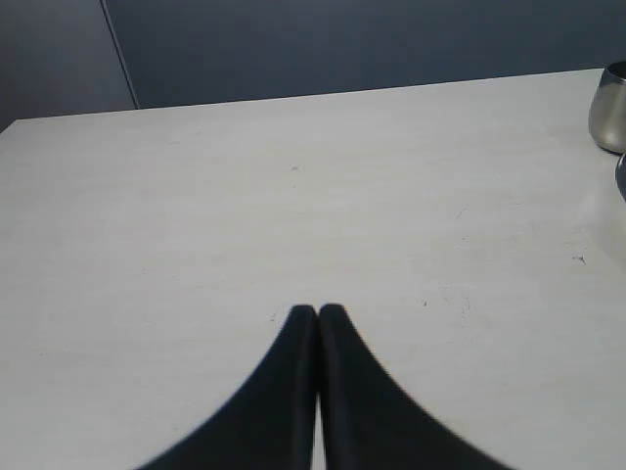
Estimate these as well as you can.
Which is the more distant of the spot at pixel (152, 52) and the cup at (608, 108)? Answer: the spot at pixel (152, 52)
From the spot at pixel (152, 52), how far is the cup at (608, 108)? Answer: 76.9 centimetres
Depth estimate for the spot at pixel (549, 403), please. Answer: 28.5 centimetres
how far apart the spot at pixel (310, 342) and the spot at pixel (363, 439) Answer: 3.2 centimetres
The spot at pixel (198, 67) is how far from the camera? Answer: 94.4 centimetres
